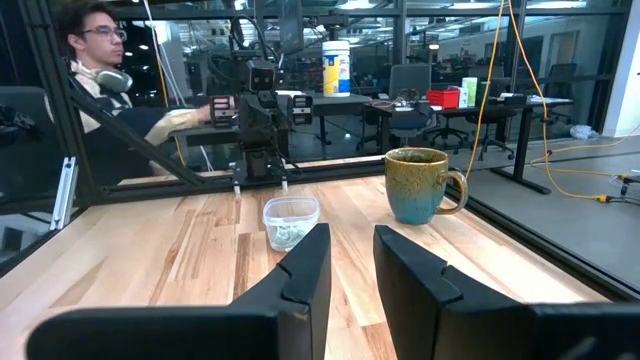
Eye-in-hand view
Pixel 380,322 and pixel 466,319 differ in depth, and the closer of them is pixel 466,319.
The scene depth at pixel 57,297 is 39.3 centimeters.
Measured from the camera, pixel 26,325 is 35.0 centimeters away.
Relative to the camera, pixel 253,76 sits at a depth of 57.0 centimeters.
Seen from the camera, pixel 417,44 lies at a depth of 366.8 centimeters.
Looking through the camera, pixel 197,41 is about 343.1 centimeters away.
The distance of pixel 466,319 from pixel 197,41 is about 394.8 centimeters.
